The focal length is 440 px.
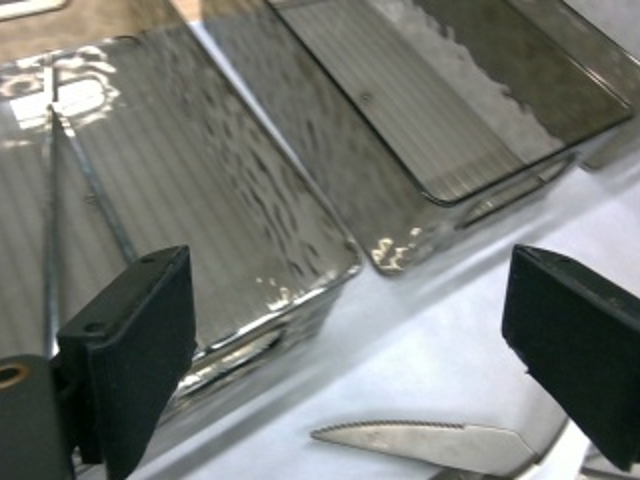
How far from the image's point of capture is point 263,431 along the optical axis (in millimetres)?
197

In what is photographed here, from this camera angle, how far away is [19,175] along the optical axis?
0.242 metres

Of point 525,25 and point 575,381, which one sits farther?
point 525,25

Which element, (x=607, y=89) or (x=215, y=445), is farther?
(x=607, y=89)

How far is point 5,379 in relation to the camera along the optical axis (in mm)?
61

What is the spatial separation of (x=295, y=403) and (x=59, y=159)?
0.194 metres

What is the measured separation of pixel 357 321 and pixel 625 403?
0.167 meters

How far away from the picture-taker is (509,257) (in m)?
0.272

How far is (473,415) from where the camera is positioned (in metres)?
0.218

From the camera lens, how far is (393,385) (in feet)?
0.717

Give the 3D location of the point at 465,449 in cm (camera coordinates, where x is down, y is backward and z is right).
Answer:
(9.8, -20.3, 6.8)

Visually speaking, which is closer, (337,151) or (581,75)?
(337,151)

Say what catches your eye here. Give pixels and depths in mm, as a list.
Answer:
- knife (423,443): 203 mm

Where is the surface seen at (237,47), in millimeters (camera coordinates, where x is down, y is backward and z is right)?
(-132, -296, -57)

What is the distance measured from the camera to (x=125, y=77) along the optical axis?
0.959 feet

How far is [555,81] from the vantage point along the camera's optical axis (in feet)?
0.887

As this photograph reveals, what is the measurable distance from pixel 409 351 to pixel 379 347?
0.016 metres
